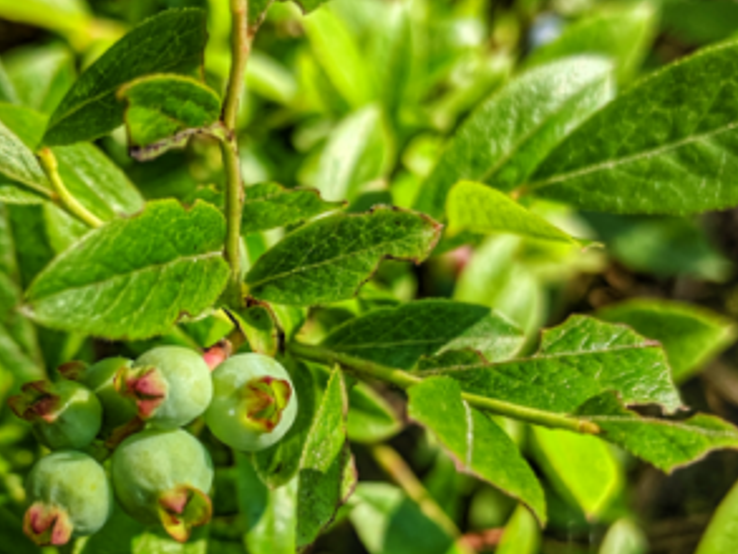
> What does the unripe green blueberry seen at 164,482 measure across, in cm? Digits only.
1.0
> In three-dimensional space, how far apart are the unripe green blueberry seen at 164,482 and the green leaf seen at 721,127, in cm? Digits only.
7.4
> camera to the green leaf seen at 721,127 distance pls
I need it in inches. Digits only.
5.7
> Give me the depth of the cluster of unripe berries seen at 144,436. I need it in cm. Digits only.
12.2
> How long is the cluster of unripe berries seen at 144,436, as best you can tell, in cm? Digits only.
2.6
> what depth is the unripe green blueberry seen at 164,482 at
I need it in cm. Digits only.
12.0
